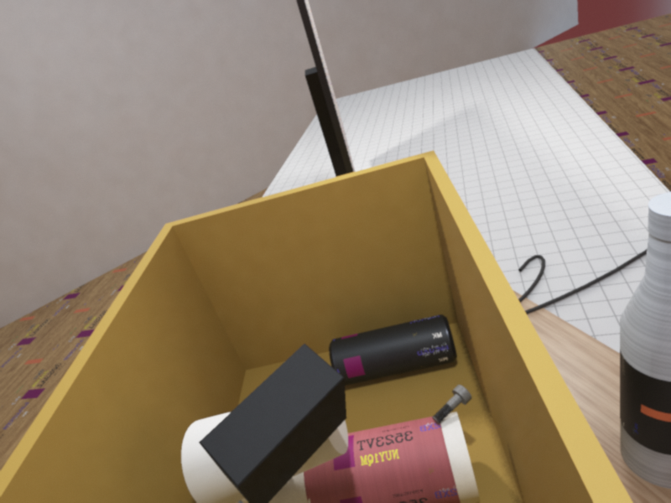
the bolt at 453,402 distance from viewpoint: 398 mm.
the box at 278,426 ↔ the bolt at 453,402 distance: 184 mm.
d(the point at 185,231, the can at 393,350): 258 mm.
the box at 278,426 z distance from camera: 268 mm.
